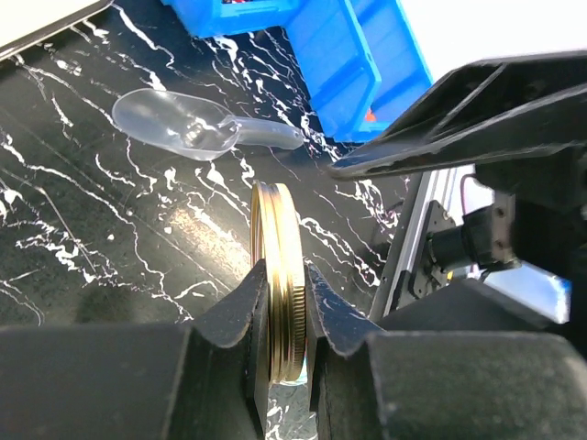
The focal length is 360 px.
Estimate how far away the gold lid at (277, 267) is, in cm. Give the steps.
True size: about 7.4 cm
Opposite edges: (269, 184), (289, 380)
Apparent size = sqrt((289 - 269)^2 + (380 - 184)^2) = 197 px
Depth = focal length * true size / apparent size = 360 * 7.4 / 197 = 13.5 cm
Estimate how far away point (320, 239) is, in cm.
44.0
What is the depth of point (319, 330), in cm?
8.2
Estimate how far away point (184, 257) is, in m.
0.33
